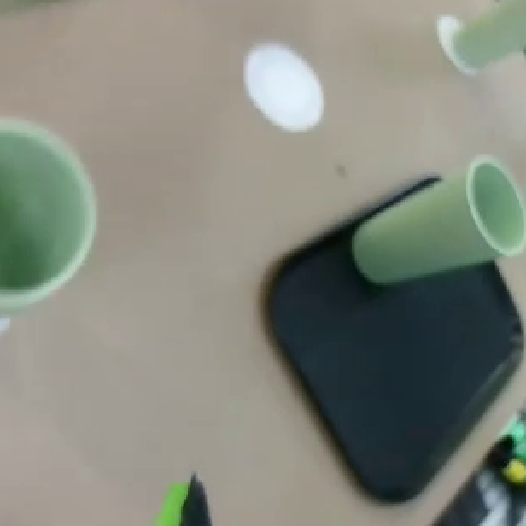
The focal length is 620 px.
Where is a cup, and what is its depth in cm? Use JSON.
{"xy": [467, 221], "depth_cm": 50.3}
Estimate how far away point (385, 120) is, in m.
0.712
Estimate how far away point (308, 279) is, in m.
0.575
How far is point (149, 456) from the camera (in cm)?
43.9
